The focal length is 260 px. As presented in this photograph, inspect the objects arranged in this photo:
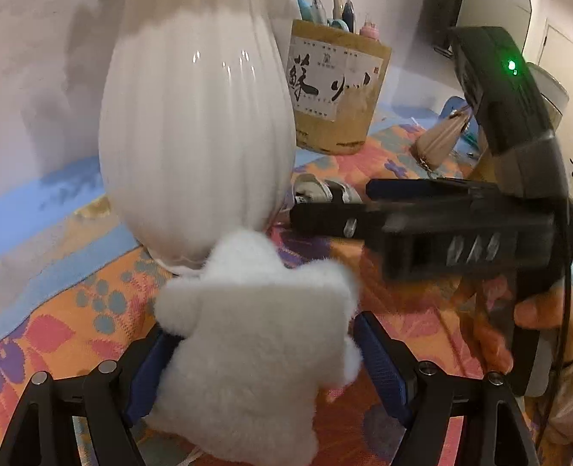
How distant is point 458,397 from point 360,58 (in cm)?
23.2

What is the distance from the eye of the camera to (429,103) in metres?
0.57

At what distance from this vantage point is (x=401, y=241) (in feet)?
0.27

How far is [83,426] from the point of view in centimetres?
6.5

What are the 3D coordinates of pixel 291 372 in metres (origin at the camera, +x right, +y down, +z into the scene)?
(0.002, 0.047, 0.080)

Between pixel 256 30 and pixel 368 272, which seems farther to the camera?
pixel 368 272

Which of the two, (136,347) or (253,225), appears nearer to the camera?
(136,347)

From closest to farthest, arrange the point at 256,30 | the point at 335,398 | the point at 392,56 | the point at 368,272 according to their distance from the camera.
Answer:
1. the point at 256,30
2. the point at 335,398
3. the point at 368,272
4. the point at 392,56

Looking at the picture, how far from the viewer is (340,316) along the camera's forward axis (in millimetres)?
91

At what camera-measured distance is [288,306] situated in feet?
0.29

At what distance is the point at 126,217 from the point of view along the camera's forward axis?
94 millimetres

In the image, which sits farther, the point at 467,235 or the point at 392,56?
the point at 392,56

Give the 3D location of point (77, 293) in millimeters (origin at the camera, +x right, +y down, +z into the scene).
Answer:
(-109, 31, 105)

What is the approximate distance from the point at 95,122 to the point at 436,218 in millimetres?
267

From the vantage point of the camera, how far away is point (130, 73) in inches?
2.44

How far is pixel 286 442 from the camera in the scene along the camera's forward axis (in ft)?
0.23

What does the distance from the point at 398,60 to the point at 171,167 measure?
0.50 meters

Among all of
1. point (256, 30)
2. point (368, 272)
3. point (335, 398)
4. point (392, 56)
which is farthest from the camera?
point (392, 56)

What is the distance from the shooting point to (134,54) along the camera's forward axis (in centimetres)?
5.9

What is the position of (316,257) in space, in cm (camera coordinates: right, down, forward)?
(1.8, 1.4, 15.7)

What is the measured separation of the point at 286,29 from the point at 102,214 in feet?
0.88

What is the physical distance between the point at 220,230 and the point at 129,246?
76 millimetres
